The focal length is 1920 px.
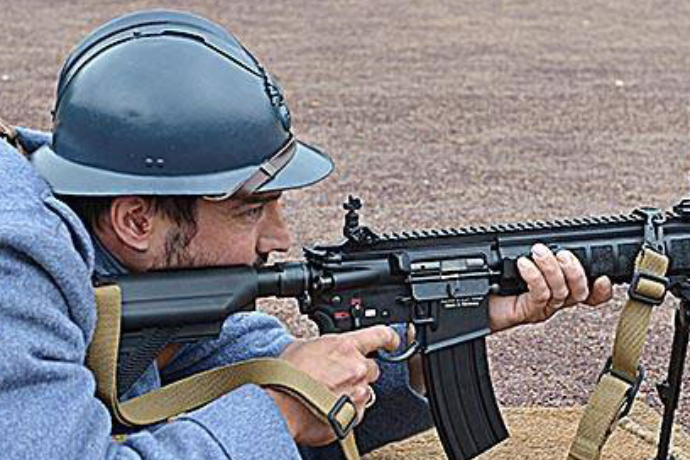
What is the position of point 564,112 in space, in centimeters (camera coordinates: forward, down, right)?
(1000, -60, 112)

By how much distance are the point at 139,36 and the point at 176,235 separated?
389 millimetres

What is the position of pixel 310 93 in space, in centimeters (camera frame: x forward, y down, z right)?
(1045, -74, -19)

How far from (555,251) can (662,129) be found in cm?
582

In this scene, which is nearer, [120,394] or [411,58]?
[120,394]

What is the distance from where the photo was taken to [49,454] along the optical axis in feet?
10.8

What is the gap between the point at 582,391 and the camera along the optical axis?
5344 mm

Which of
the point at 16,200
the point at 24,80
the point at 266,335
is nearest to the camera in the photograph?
the point at 16,200

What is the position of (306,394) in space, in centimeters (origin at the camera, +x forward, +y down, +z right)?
(372, 32, -7)

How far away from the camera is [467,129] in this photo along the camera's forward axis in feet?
31.0

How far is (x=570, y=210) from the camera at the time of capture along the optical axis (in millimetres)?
7642

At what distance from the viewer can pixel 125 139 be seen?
140 inches

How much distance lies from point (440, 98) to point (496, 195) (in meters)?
2.61

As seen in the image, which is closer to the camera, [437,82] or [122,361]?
[122,361]

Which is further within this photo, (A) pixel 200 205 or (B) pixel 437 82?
(B) pixel 437 82

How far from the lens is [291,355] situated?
380 centimetres

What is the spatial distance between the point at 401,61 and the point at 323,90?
1.30 m

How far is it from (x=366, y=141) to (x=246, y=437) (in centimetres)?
554

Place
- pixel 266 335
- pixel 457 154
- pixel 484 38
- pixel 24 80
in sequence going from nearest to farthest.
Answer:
pixel 266 335
pixel 457 154
pixel 24 80
pixel 484 38

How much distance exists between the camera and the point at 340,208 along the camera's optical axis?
7.55 m

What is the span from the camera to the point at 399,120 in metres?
9.65

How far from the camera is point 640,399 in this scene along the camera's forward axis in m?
5.23

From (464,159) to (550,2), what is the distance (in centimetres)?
637
